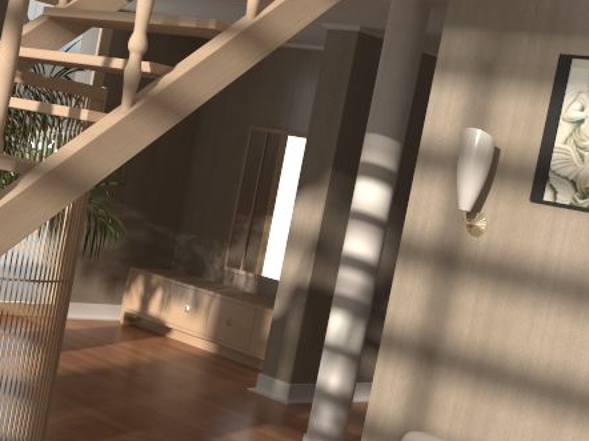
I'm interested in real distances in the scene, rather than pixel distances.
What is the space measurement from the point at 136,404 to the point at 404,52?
244 centimetres

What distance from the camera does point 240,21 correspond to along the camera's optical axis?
11.7ft

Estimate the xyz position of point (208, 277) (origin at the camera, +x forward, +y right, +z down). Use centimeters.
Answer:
(953, -70, 46)

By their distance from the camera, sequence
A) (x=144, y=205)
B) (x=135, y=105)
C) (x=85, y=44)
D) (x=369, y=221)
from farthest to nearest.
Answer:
(x=144, y=205)
(x=85, y=44)
(x=369, y=221)
(x=135, y=105)

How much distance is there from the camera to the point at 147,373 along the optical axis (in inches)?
296

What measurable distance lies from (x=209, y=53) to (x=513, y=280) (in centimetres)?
132

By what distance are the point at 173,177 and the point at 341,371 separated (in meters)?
3.99

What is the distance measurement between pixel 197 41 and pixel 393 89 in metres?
3.93

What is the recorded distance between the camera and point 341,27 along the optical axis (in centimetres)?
746

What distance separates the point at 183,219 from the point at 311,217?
249cm

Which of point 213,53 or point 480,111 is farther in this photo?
point 480,111

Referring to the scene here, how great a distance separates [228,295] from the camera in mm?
8688

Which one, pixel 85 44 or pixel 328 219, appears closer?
pixel 328 219

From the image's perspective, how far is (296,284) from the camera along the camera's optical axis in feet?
24.7

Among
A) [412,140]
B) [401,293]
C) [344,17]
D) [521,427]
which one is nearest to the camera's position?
[521,427]

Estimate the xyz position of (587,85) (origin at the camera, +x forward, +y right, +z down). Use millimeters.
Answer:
(3883, 930, -430)

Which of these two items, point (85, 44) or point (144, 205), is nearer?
point (85, 44)

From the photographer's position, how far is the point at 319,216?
7471 millimetres

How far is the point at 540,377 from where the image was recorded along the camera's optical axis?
3.91 meters

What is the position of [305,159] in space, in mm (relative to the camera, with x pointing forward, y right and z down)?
(7584, 68, -391)

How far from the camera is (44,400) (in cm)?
467

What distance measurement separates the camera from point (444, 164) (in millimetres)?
4217

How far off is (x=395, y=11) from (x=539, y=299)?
2451 millimetres
